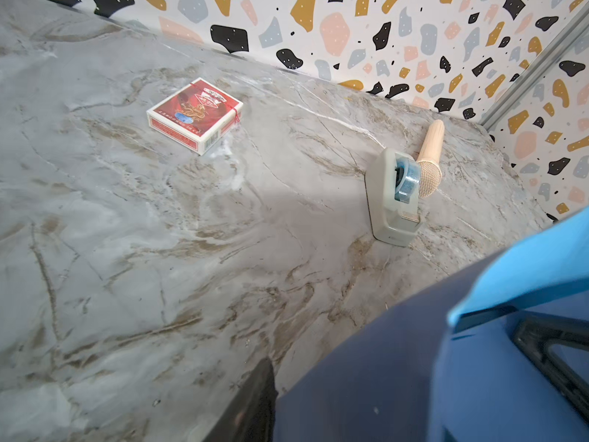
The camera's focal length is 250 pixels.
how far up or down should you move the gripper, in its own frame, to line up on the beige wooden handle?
Roughly 0.014 metres up.
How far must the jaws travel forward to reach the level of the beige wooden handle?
About 0.343 metres, forward only.
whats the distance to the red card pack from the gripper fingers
About 0.286 metres straight-line.
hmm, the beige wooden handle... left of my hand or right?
Easy: right.
